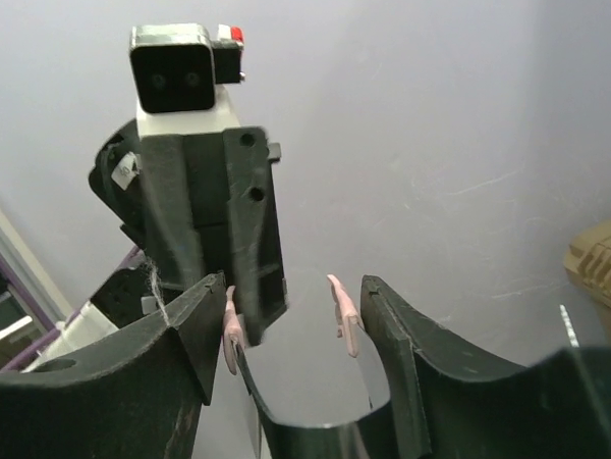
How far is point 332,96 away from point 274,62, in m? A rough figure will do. approx. 0.09 meters
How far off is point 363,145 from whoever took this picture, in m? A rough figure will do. approx. 0.65 meters
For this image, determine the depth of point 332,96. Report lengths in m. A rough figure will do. approx. 0.64 meters
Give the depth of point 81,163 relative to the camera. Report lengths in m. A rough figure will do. approx. 0.68 meters
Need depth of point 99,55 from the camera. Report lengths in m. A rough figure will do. approx. 0.64 meters
